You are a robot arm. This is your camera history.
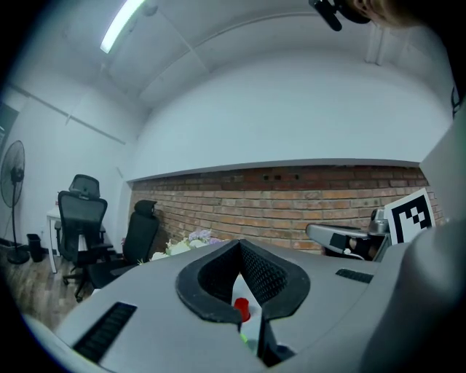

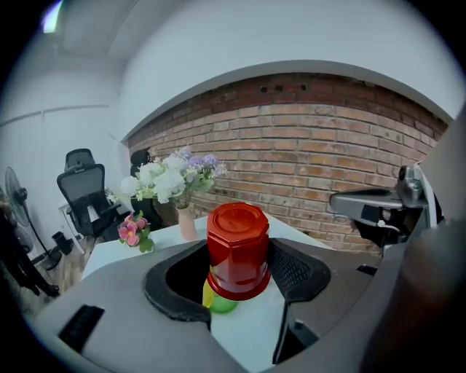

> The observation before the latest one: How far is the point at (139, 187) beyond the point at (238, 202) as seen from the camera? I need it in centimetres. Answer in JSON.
{"value_cm": 69.9}
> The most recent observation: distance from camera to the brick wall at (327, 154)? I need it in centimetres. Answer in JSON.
{"value_cm": 41.5}
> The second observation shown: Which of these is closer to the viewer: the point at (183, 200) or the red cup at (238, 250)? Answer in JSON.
{"value": "red cup at (238, 250)"}
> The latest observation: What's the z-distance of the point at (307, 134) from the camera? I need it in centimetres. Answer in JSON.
{"value_cm": 43.4}
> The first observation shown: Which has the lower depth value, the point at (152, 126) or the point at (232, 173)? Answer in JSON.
{"value": "point at (232, 173)"}
